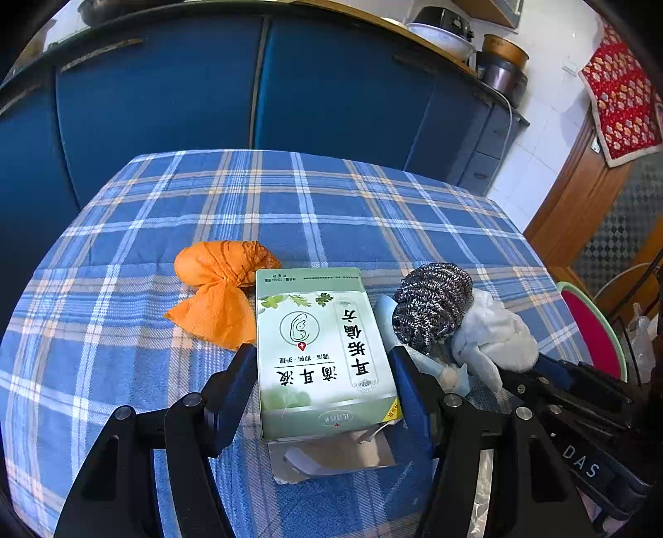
Seen from the camera, the steel scouring ball seen at x=434, y=306 lies at a depth of 124 mm.
The camera sees the plaid-covered worktop seen at x=331, y=207 at a depth of 225 mm.
The crumpled orange wrapper seen at x=219, y=290 sits 124 mm from the camera.
The vector from the green-and-white carton seen at x=318, y=351 to the plaid-covered worktop seen at x=331, y=207 has a length of 155 mm.
Along the camera's viewing axis, the green-and-white carton seen at x=318, y=351 is 106 mm out.
From where the picture was taken, the spot at x=189, y=342 is about 121 mm away.
Of the spot at x=505, y=465 and the spot at x=364, y=250, the one nearer the lens is the spot at x=505, y=465.
The z-distance from the camera to the spot at x=358, y=476 is 94 mm.
